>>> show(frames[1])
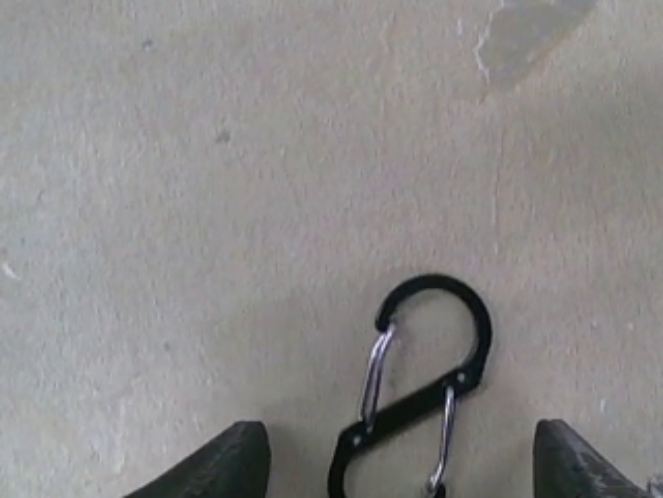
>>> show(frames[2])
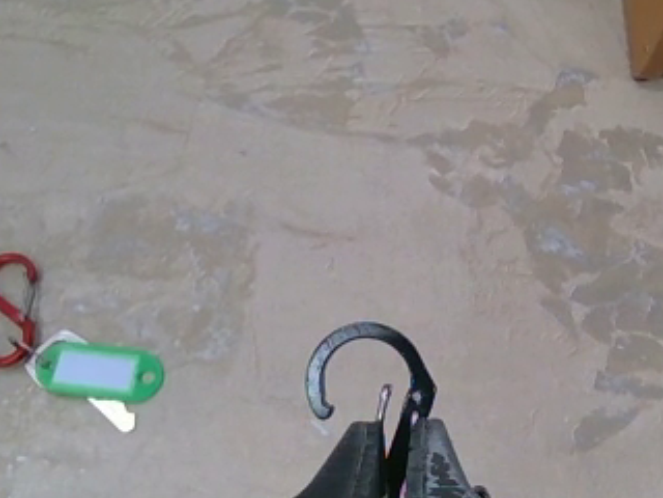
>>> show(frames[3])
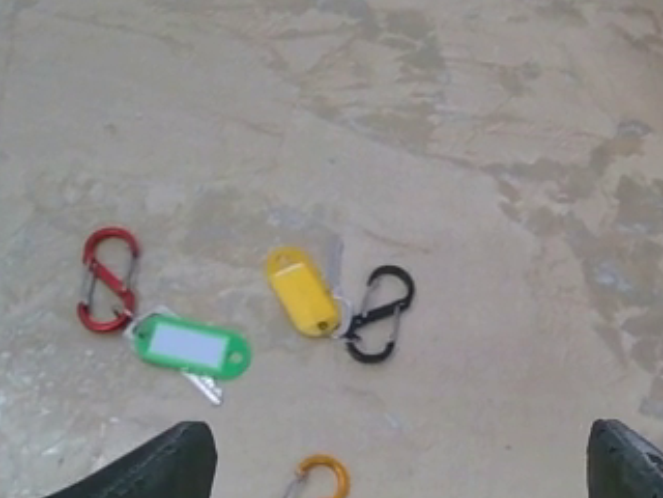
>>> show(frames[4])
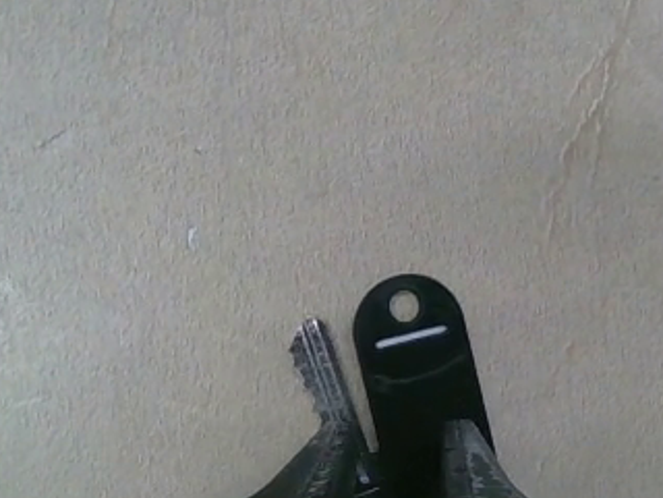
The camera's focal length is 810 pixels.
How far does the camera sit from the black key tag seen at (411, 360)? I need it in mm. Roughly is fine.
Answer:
151 mm
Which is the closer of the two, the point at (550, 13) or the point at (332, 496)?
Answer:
the point at (332, 496)
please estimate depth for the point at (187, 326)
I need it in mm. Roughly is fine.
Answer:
153 mm
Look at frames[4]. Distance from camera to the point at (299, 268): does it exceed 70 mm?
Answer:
yes
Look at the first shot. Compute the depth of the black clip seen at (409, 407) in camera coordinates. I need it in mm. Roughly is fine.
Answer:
153 mm
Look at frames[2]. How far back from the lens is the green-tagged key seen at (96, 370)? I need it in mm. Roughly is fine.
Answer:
337 mm
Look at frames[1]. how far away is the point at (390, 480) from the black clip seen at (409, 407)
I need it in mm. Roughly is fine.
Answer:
14 mm
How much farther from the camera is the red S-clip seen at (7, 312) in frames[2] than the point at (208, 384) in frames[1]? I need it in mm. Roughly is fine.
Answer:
193 mm
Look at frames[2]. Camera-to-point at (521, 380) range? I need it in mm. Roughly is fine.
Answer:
337 mm
